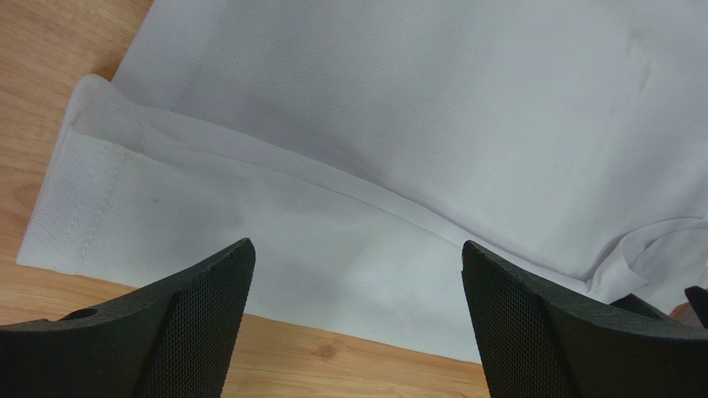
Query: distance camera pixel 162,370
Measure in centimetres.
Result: approx. 8.0 centimetres
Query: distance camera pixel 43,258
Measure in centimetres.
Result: approx. 14.0 centimetres
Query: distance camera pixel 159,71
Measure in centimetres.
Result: approx. 12.8 centimetres
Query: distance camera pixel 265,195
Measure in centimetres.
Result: approx. 16.5 centimetres
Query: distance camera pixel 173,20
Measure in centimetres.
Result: approx. 12.3 centimetres
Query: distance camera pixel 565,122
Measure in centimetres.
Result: approx. 21.9 centimetres
